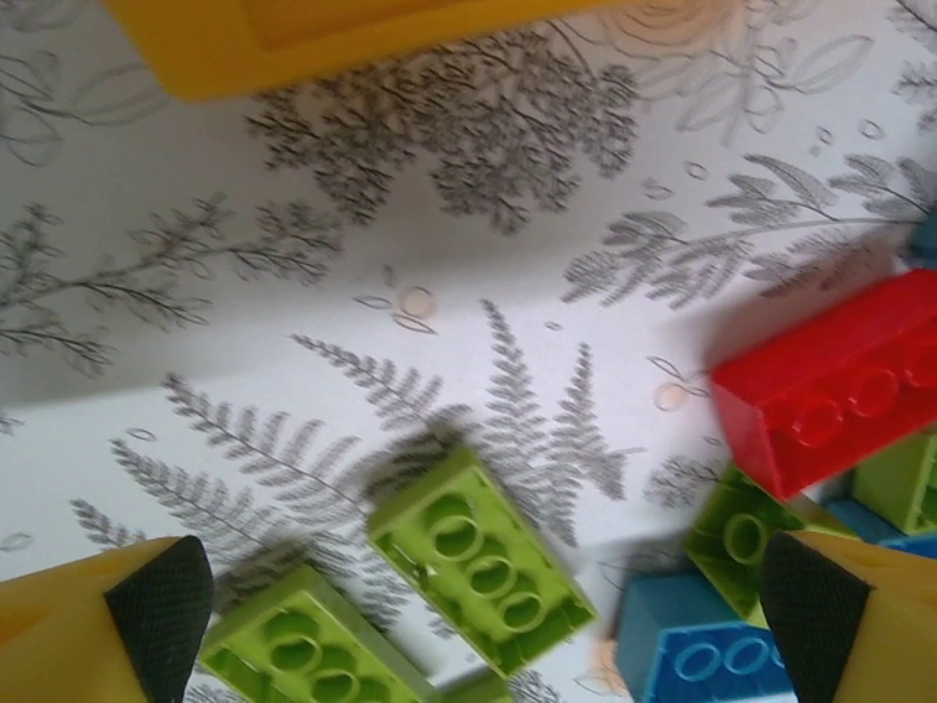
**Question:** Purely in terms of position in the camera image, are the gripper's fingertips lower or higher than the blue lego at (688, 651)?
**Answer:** higher

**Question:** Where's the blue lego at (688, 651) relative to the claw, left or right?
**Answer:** right

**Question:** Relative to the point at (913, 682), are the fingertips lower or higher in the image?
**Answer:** higher

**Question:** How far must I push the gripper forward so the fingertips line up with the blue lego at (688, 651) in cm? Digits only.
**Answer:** 3.5

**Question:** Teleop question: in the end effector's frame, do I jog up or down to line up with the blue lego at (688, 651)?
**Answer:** down

